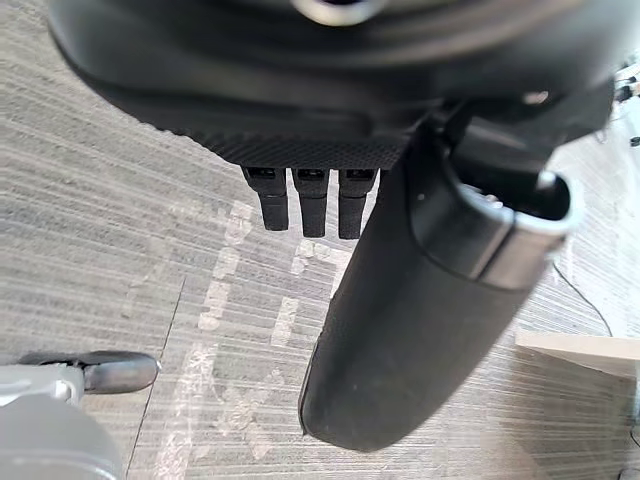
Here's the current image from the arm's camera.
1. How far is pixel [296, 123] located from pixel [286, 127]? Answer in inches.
Around 0.1 inches
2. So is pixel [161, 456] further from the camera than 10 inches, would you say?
Yes
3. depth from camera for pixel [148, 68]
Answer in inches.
Around 1.7 inches
